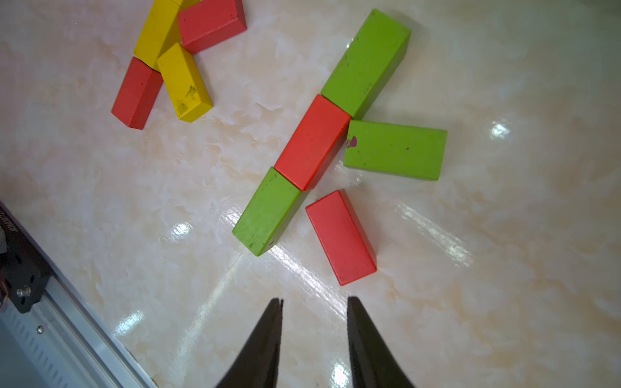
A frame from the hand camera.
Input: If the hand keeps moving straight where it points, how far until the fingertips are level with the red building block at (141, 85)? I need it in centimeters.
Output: 18.1 cm.
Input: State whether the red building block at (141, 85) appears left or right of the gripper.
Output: Left.
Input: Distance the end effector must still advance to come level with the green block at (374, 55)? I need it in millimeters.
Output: 113 mm.
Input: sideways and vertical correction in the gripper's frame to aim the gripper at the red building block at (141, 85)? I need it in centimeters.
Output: Left: 17.9 cm, up: 7.6 cm.
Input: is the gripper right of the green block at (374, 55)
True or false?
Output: False.
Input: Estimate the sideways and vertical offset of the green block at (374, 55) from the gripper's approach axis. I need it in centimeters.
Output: Right: 4.2 cm, up: 9.7 cm.
